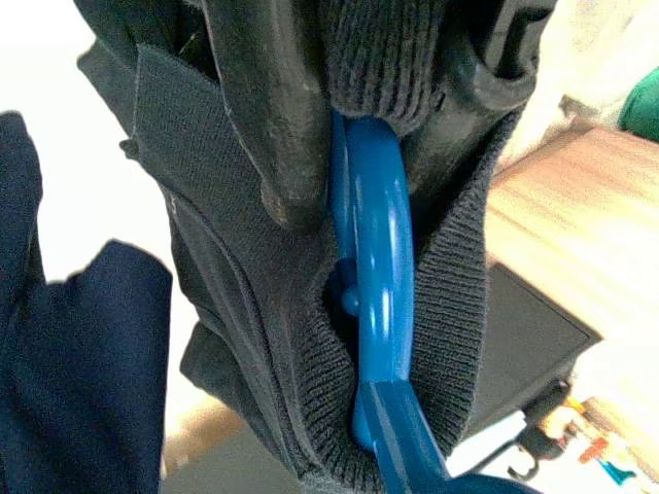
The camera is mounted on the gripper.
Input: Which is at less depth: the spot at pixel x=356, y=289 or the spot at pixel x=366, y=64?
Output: The spot at pixel x=366, y=64.
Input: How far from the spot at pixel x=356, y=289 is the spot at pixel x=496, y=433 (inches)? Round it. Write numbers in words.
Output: Thirty-nine inches.
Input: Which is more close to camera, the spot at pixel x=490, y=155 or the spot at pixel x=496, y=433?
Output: The spot at pixel x=490, y=155.
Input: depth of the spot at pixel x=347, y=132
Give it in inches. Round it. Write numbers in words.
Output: Three inches.
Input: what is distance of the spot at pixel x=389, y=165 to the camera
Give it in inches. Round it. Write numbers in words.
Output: Three inches.
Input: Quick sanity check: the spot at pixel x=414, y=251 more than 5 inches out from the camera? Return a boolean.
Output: False
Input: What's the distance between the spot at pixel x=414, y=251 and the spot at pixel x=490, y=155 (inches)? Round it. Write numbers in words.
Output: One inch.
